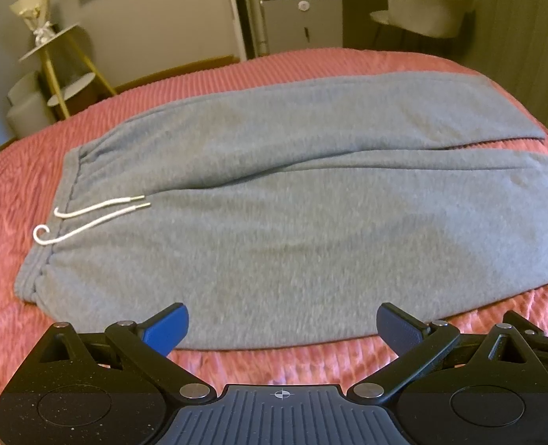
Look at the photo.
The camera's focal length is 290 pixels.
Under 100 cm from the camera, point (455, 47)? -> no
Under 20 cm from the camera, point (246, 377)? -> no
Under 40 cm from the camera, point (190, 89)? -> no
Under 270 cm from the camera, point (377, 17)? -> yes
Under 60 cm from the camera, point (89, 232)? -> yes
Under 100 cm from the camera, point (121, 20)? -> no
